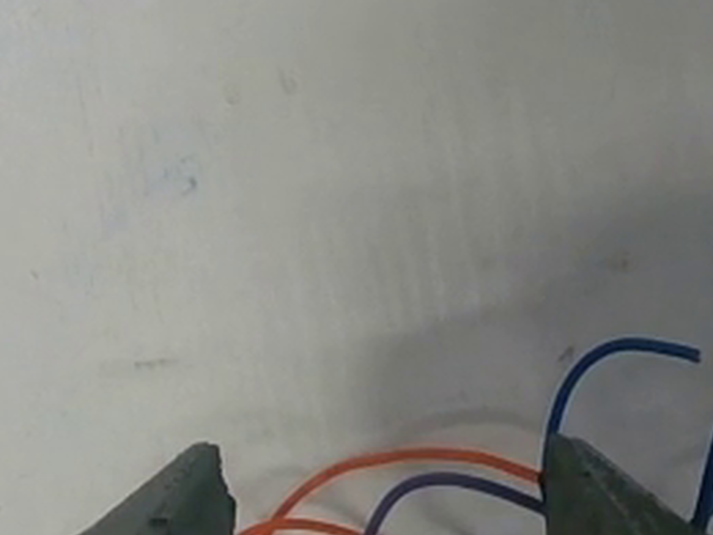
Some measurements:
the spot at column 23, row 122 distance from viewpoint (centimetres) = 22
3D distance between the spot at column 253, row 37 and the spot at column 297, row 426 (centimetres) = 7
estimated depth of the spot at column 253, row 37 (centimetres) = 19
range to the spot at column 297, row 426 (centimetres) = 20
